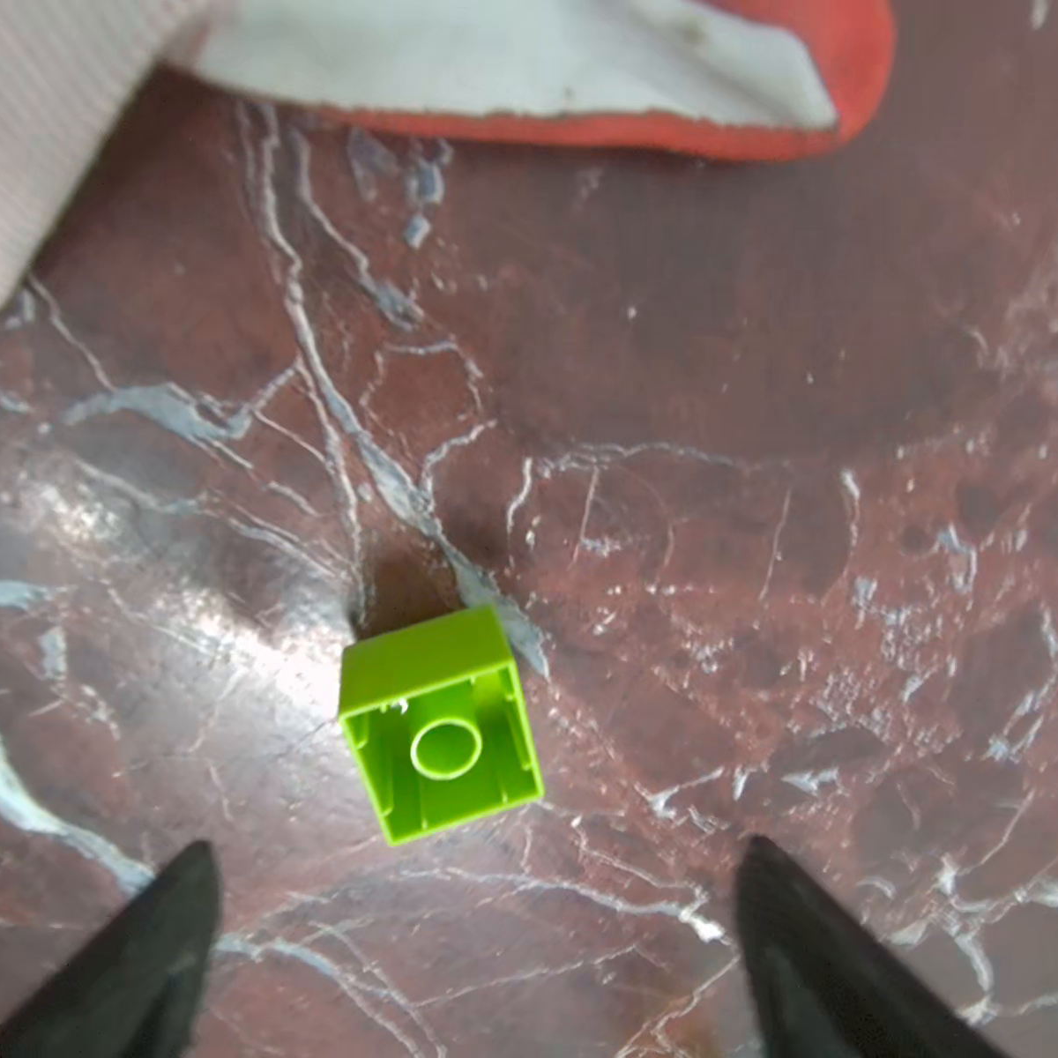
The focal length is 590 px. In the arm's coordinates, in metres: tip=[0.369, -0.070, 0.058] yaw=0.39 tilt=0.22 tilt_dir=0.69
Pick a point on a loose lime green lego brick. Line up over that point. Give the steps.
Loose lime green lego brick: at (443, 724)
Going straight down, the gripper lands at: (456, 767)
Error right in the image ≈ -0.002 m
Error up in the image ≈ 0.005 m
Image right, in the arm's axes = (cos(yaw), sin(yaw)) = (cos(0.39), sin(0.39)) = (0.925, 0.380)
Image up, in the arm's axes = (-sin(yaw), cos(yaw)) = (-0.380, 0.925)
Move = error right * image right + error up * image up = -0.002 * (0.925, 0.380) + 0.005 * (-0.380, 0.925) = (-0.004, 0.004) m
Goal = tip + move = (0.369, -0.070) + (-0.004, 0.004) = (0.365, -0.066) m
Length of the move = sqrt((-0.004)^2 + 0.004^2) = 0.006 m
Lined up before the move (within 0.02 m)? 0.006 < 0.02, so yes
